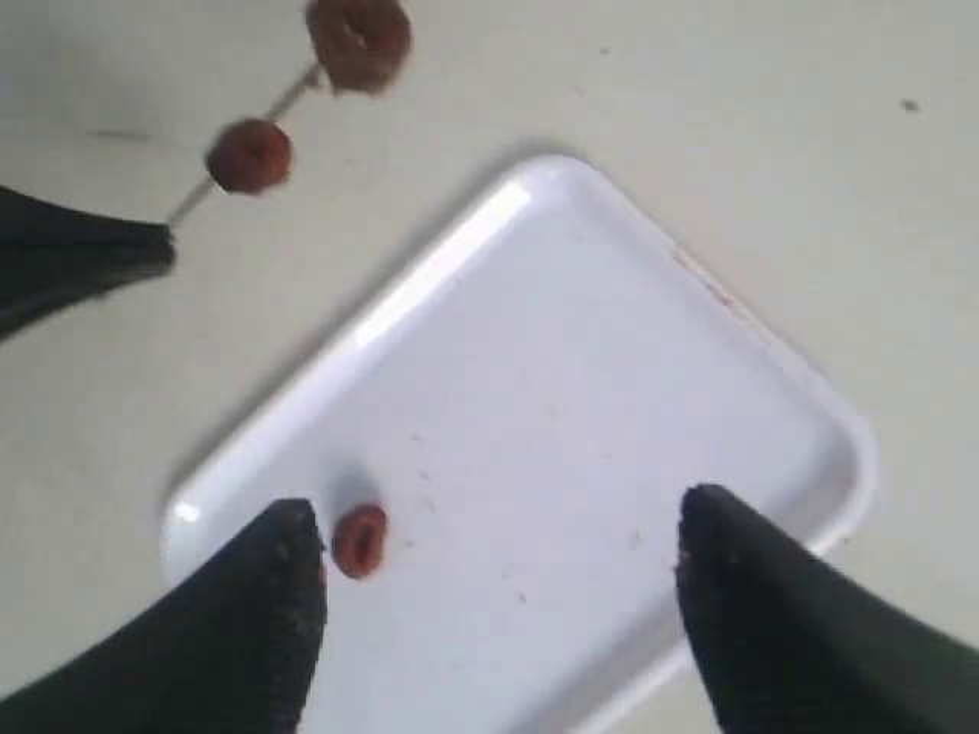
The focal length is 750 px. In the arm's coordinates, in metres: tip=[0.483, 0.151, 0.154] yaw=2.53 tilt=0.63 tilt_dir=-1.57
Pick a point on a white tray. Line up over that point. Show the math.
White tray: pixel (531, 393)
Going straight down, the gripper lands at: (661, 493)
Error right in the picture ~ -0.051 m
Error up in the picture ~ 0.038 m
Picture right, in the arm's axes = (cos(yaw), sin(yaw)) = (cos(2.53), sin(2.53)) = (-0.819, 0.574)
Picture up, in the arm's axes = (-sin(yaw), cos(yaw)) = (-0.574, -0.819)
Move = error right * picture right + error up * picture up = -0.051 * (-0.819, 0.574) + 0.038 * (-0.574, -0.819) = (0.020, -0.060) m
New position = tip + move = (0.483, 0.151) + (0.020, -0.060) = (0.503, 0.091) m
Length of the move = sqrt(0.020**2 + (-0.060)**2) = 0.063 m
Lined up to begin with (within 0.02 m)? 0.063 >= 0.02, so no
